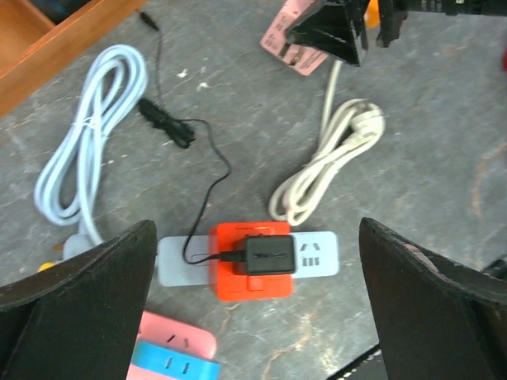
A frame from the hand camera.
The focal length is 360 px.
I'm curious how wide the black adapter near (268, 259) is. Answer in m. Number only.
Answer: 0.035
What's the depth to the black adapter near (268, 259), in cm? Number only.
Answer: 23.1
